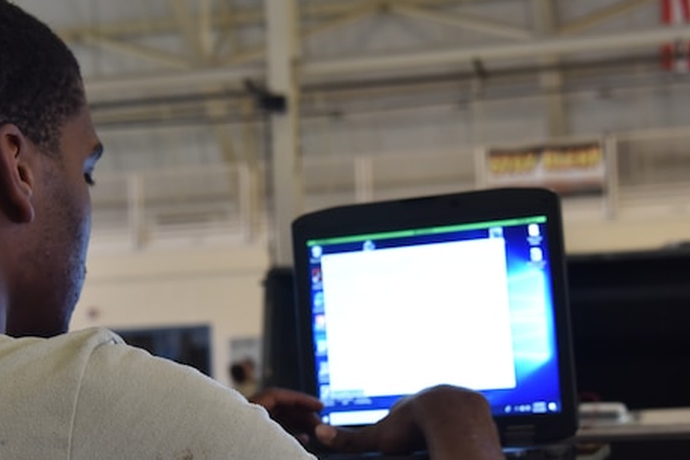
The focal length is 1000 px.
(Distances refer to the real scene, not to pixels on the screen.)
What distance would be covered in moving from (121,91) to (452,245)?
3859mm

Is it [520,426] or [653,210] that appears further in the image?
[653,210]

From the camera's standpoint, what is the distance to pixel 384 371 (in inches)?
51.1

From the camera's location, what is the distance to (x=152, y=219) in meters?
11.7

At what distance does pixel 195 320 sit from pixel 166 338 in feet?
1.09

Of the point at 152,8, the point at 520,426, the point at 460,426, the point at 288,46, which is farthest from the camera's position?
the point at 152,8

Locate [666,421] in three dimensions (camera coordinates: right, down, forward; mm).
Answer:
(588, 350, 1795)

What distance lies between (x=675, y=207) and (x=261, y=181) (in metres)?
4.73

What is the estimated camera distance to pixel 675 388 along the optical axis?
2029mm

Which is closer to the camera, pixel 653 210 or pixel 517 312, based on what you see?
pixel 517 312

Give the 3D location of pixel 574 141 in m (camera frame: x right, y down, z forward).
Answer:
(2.04, -0.79, 8.88)

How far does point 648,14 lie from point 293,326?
1010 centimetres

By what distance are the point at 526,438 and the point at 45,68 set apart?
69 cm

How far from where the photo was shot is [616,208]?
28.6 ft

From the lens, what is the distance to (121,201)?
1163cm

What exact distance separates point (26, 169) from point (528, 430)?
2.19 ft

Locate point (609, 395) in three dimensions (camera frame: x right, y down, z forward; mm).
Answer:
(552, 346, 2056)

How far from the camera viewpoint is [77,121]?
80cm

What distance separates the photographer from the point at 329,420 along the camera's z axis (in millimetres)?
1312

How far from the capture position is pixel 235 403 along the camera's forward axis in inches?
23.9

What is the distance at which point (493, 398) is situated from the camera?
1.20 meters

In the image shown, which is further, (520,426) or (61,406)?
(520,426)

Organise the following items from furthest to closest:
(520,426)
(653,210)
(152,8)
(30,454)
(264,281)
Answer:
1. (152,8)
2. (653,210)
3. (264,281)
4. (520,426)
5. (30,454)
